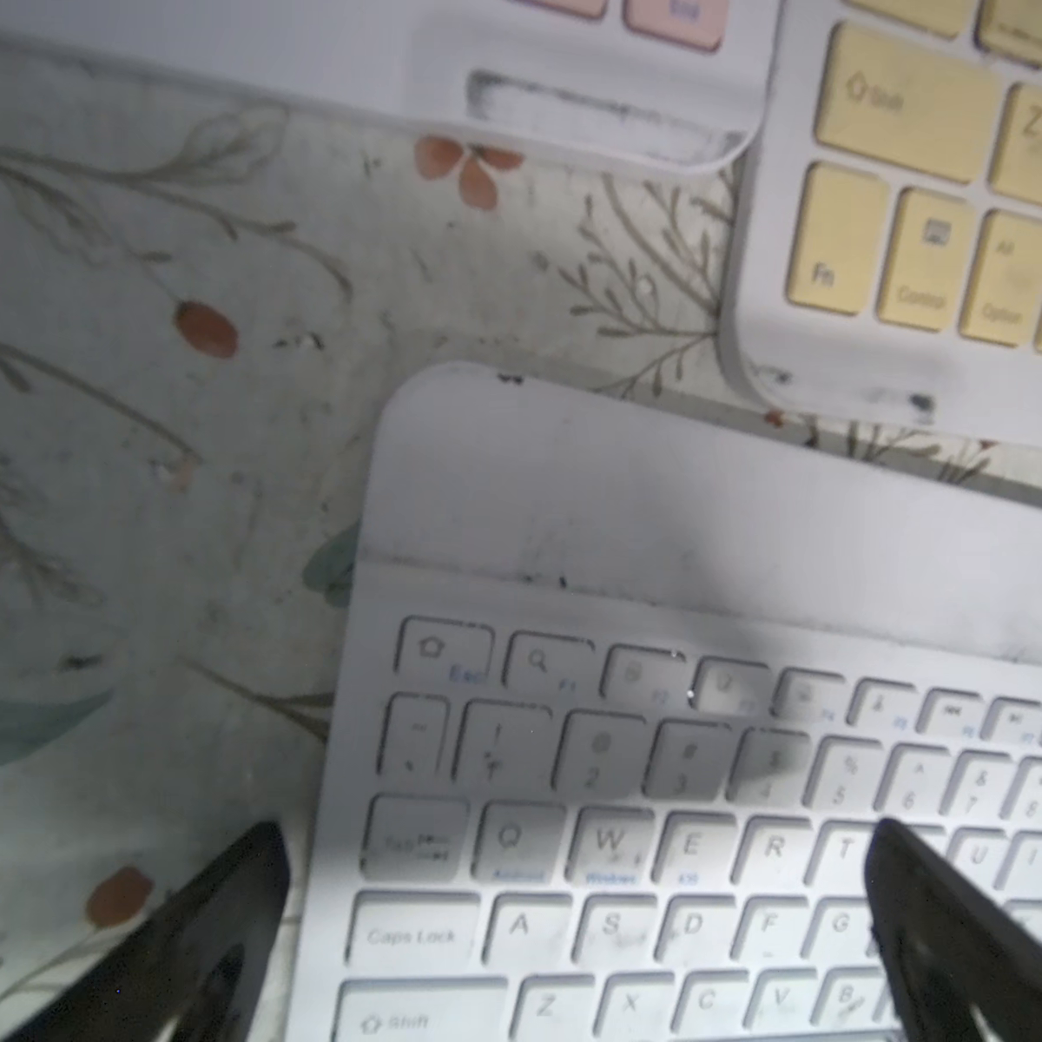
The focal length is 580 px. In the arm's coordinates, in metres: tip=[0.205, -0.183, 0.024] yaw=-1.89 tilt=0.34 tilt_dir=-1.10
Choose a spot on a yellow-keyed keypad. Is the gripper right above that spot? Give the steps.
Yellow-keyed keypad: pixel (1016, 244)
Where the gripper would land: (563, 825)
Offset right in the image ≈ 0.077 m
Offset up in the image ≈ 0.091 m
Image right, in the arm's axes = (cos(yaw), sin(yaw)) = (cos(-1.89), sin(-1.89)) = (-0.314, -0.949)
Image up, in the arm's axes = (-sin(yaw), cos(yaw)) = (0.949, -0.314)
Move = offset right × image right + offset up × image up = 0.077 × (-0.314, -0.949) + 0.091 × (0.949, -0.314) = (0.062, -0.102) m
Target = tip + move = (0.205, -0.183) + (0.062, -0.102) = (0.267, -0.285) m
Length of the move = √(0.062² + (-0.102)²) = 0.119 m
Lined up (within 0.02 m)? 0.119 ≥ 0.02, so no
